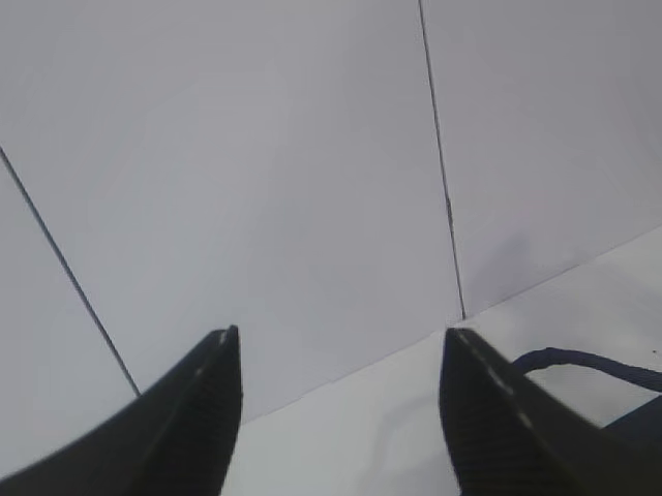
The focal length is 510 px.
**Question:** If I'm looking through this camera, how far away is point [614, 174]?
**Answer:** That's 581 millimetres.

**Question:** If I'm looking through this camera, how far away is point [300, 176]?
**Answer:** That's 444 millimetres.

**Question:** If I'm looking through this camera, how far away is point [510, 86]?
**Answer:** That's 484 millimetres.

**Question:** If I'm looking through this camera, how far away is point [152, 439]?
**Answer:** That's 74 millimetres.

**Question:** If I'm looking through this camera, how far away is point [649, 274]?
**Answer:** That's 581 millimetres.

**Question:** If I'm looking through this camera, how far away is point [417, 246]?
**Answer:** That's 520 millimetres.

